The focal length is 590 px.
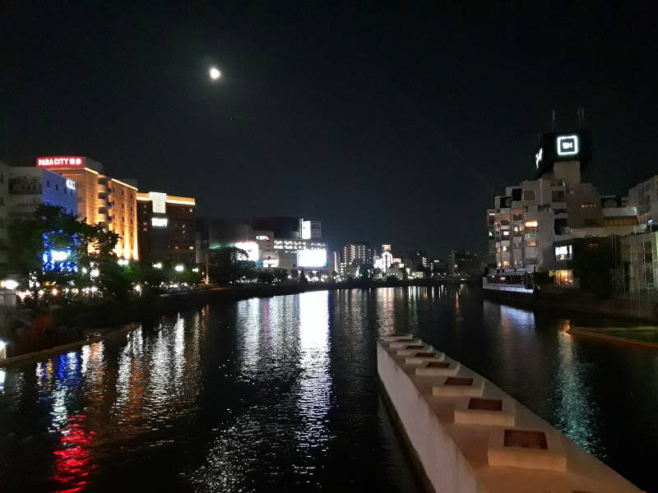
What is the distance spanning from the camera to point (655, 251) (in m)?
41.9

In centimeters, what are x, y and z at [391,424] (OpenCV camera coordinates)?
(153, 433, 1424)

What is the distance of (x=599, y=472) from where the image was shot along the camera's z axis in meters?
7.06

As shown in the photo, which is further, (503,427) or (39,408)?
(39,408)

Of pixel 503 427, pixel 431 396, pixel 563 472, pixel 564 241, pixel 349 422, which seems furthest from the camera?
pixel 564 241

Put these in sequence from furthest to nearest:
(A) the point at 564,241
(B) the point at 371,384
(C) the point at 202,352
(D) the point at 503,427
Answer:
(A) the point at 564,241 → (C) the point at 202,352 → (B) the point at 371,384 → (D) the point at 503,427

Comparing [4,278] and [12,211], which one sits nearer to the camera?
[4,278]

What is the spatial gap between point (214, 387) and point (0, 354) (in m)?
11.4

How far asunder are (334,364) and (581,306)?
3630 cm

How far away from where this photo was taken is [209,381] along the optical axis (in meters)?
20.8

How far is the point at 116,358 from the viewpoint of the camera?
26.8 meters

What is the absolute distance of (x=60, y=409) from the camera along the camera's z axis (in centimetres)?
1656

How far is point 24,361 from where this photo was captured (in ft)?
84.2

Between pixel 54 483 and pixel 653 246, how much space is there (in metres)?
42.9

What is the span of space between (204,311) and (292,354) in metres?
43.4

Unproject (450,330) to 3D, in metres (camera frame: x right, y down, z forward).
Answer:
(8.23, 5.72, 39.75)

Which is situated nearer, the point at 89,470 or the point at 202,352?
the point at 89,470

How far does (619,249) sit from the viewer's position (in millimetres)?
52188

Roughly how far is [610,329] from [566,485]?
29.9m

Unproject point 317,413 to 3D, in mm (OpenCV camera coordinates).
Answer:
(-295, 4445, 15562)

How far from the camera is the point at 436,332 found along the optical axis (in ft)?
126

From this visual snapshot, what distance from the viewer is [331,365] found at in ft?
78.6

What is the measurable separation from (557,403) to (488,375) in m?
5.09
